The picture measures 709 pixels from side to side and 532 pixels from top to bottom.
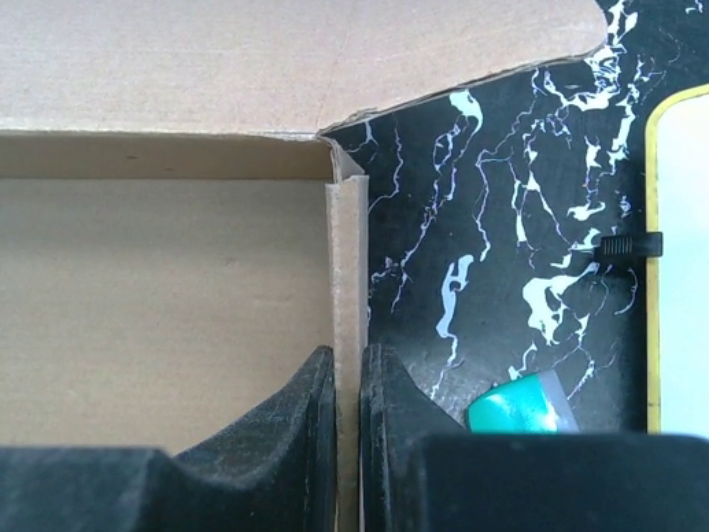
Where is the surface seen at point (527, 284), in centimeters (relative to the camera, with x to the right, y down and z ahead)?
(10.1, 1.1, 31.1)

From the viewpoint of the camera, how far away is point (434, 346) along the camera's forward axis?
306 millimetres

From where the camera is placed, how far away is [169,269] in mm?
172

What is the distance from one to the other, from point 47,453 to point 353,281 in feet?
0.294

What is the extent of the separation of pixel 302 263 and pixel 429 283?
0.536 feet

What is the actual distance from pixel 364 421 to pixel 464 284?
0.209 metres

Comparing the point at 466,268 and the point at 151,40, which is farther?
the point at 466,268

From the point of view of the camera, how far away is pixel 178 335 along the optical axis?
0.573 ft

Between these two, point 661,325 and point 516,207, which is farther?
point 516,207

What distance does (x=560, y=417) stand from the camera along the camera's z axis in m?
0.265

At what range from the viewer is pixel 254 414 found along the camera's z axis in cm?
9.1

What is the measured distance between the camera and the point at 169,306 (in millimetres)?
174

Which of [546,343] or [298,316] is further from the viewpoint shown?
[546,343]

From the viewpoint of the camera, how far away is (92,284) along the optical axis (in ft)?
0.576

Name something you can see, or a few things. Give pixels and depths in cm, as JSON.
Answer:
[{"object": "paper box", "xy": [135, 291], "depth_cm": 17.4}]

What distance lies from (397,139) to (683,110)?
0.165 meters

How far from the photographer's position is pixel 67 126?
153 millimetres

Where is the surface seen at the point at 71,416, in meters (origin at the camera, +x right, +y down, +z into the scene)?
(-0.096, 0.051, 0.184)
